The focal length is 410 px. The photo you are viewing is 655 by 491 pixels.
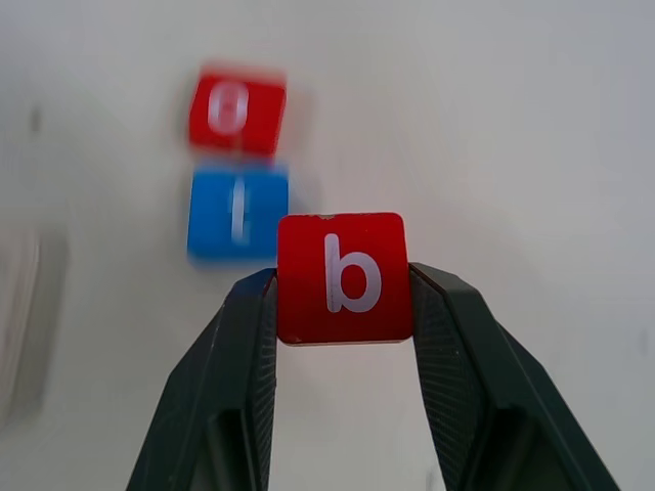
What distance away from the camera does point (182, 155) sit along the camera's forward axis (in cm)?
16.3

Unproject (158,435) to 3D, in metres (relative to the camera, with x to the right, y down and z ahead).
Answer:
(-0.024, 0.028, 0.059)

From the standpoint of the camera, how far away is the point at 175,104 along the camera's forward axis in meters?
0.169

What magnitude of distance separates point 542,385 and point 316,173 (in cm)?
12.0

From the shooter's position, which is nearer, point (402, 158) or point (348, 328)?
point (348, 328)

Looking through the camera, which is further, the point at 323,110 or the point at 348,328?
the point at 323,110

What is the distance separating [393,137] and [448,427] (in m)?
0.129

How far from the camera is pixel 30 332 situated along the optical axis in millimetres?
144

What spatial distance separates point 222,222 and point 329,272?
0.060 metres

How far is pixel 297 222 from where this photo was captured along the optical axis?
103 millimetres

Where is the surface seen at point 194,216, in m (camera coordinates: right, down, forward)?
(-0.045, -0.010, 0.143)

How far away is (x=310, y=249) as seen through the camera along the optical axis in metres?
0.100

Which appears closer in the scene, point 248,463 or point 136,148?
point 248,463

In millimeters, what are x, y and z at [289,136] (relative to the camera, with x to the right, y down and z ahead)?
(-14, -45, 168)

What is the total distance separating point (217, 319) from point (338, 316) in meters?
0.032

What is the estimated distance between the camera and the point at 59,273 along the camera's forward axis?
5.95 inches

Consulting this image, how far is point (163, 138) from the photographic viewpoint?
16.5 centimetres

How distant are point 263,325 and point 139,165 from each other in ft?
0.388

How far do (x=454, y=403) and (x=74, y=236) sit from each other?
0.150 meters

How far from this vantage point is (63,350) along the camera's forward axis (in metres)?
0.145

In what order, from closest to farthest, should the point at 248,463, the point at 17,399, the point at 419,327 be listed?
the point at 248,463 → the point at 419,327 → the point at 17,399

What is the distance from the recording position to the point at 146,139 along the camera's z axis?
0.541 feet

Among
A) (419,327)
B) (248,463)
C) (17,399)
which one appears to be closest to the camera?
(248,463)
